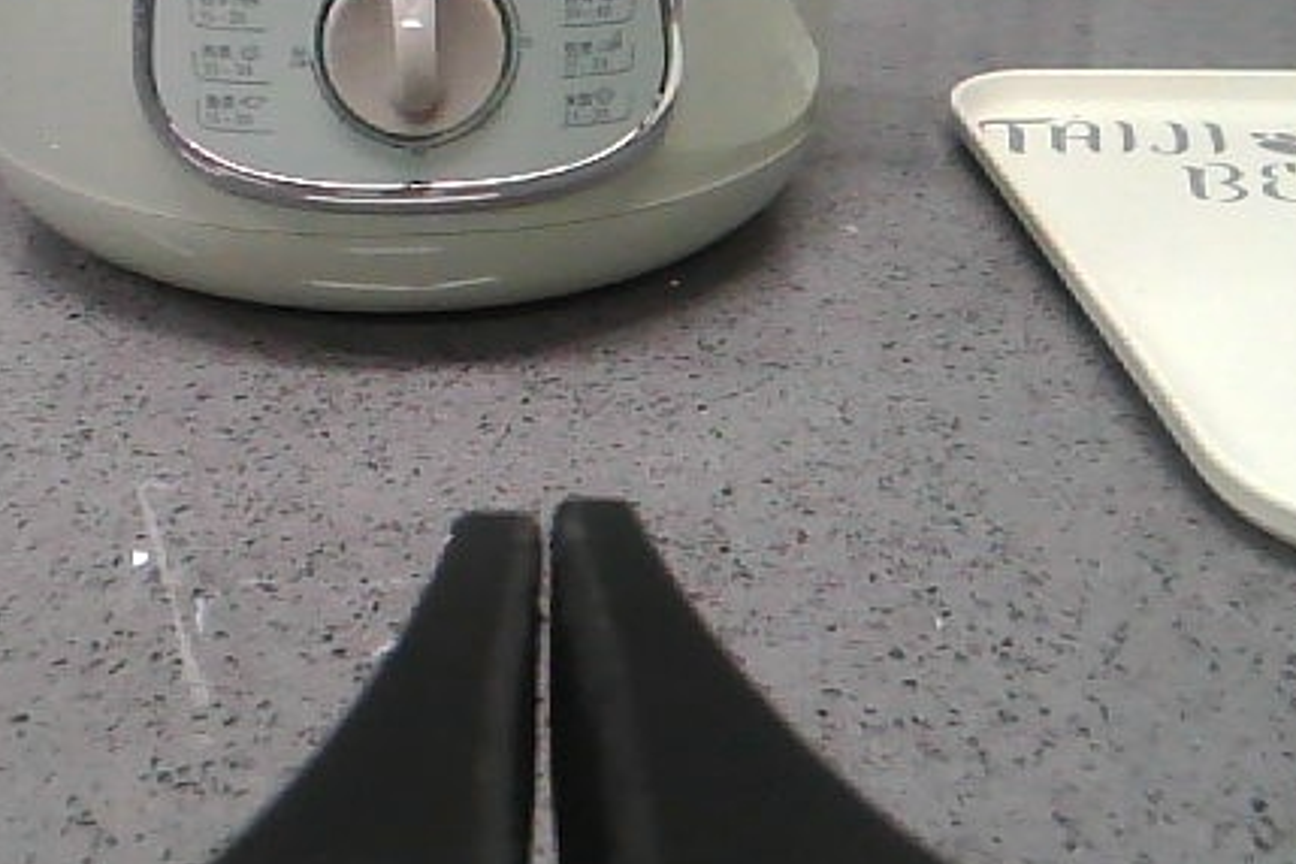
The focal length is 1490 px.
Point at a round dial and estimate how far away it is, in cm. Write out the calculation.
Location: (409, 34)
Edge pixels: (321, 45), (506, 45)
Size in pixels = 506 - 321 = 185 px
Physical size: about 3.9 cm
Depth = focal length * physical size / size in pixels = 1490 * 3.9 / 185 = 31.4 cm
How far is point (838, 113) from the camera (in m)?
0.53
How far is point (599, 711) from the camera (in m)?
0.09
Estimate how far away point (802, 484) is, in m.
0.32
